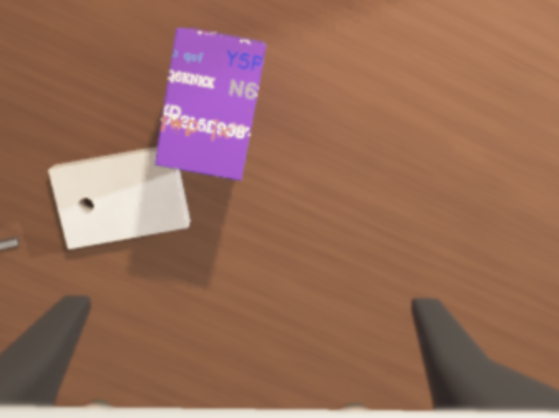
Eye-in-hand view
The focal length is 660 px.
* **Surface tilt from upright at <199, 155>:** 90°
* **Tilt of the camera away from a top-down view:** 16°
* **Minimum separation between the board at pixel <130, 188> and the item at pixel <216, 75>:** 1cm
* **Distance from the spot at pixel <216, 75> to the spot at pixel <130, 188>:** 16cm
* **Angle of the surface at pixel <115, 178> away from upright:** 90°
